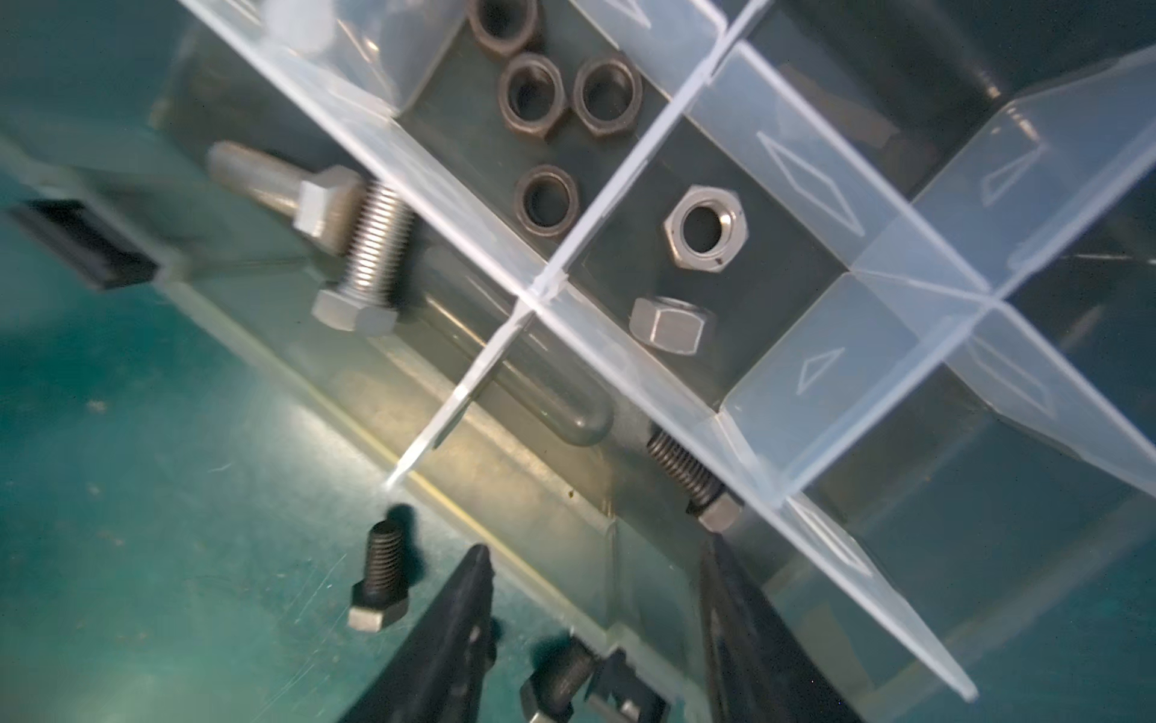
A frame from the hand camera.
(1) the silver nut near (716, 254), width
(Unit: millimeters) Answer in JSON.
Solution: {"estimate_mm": 26}
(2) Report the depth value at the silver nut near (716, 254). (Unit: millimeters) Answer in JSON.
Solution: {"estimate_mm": 126}
